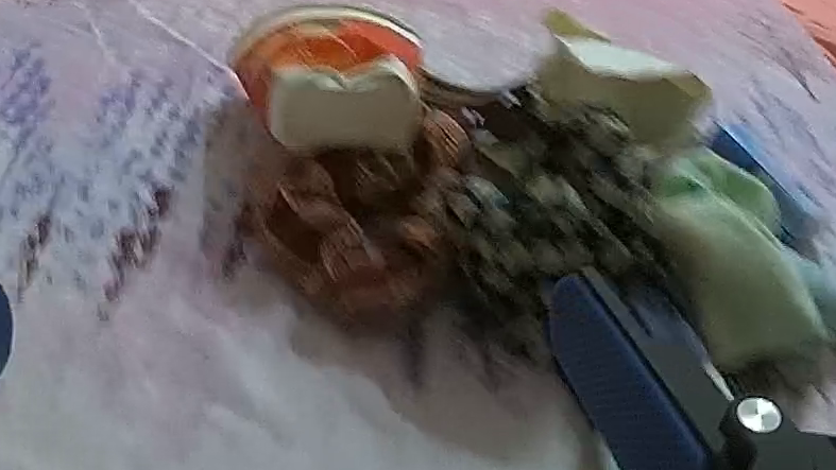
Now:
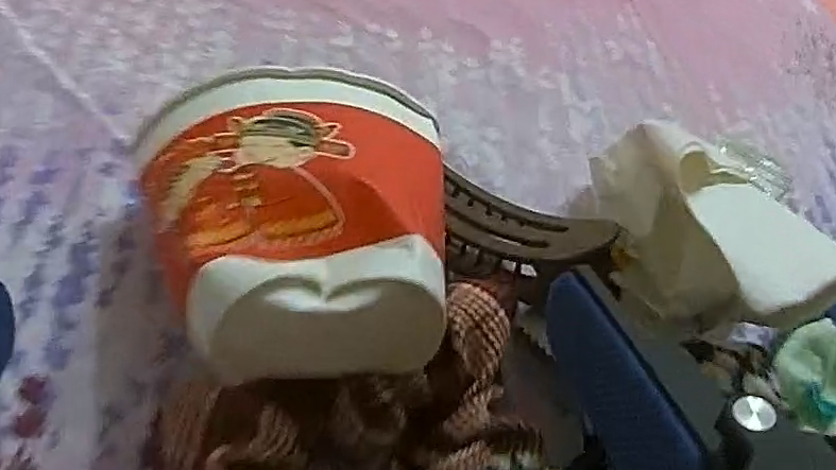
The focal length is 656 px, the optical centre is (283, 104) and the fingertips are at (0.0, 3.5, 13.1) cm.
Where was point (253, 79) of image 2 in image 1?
[303, 8]
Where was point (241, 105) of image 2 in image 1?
[297, 21]
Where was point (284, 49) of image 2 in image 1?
[322, 4]
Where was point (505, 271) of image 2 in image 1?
[463, 111]
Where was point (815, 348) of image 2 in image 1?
[697, 168]
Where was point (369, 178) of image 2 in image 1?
[368, 40]
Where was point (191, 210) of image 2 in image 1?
[268, 61]
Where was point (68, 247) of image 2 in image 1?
[184, 120]
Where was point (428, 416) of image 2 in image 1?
[415, 184]
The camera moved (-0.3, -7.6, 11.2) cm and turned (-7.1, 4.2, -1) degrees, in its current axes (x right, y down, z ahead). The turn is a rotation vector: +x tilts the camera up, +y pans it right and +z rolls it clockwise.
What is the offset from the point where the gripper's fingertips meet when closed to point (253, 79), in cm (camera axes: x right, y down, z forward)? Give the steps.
Same point in image 1: (303, 8)
Lens distortion: small
With the camera's turn undone = (303, 8) rotated by (7.1, -4.2, 1) degrees = (257, -77)
Shift in y = -77 - 79 = -156 px
Pixels from centre = -77 - 104 = -181 px
Depth = (focal length * move down - pixels from centre * move ahead) / shift = (656 * (-7.6) - (-181) * 11.2) / (-156) = (-4985.6 - (-2027.2)) / (-156) = -2958.4 / (-156) = 19.0 cm
Right of the camera = (x - centre x) * depth / focal length = (253 - 283) * 19.0 / 656 = -0.9 cm
Down from the camera = (y - centre y) * depth / focal length = (79 - 104) * 19.0 / 656 = -0.7 cm
From the fingertips = (right, down, depth) - fingertips = (-0.9, -0.7, 19.0) - (0.0, 3.5, 13.1) = (-0.9, -4.2, 5.9) cm
If I closed now, would that point be between the fingertips? no
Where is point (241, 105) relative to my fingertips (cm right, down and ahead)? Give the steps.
Same point in image 1: (297, 21)
Lens distortion: small
With the camera's turn undone = (297, 21) rotated by (7.1, -4.2, 1) degrees = (251, -64)
Shift in y = -64 - 105 = -169 px
Pixels from centre = -64 - 104 = -168 px
Depth = (focal length * move down - pixels from centre * move ahead) / shift = (656 * (-7.6) - (-168) * 11.2) / (-169) = (-4985.6 - (-1881.6)) / (-169) = -3104 / (-169) = 18.4 cm
Right of the camera = (x - centre x) * depth / focal length = (241 - 283) * 18.4 / 656 = -1.2 cm
Down from the camera = (y - centre y) * depth / focal length = (105 - 104) * 18.4 / 656 = 0.0 cm
From the fingertips = (right, down, depth) - fingertips = (-1.2, 0.0, 18.4) - (0.0, 3.5, 13.1) = (-1.2, -3.5, 5.3) cm
If I closed now, would that point be between the fingertips? no
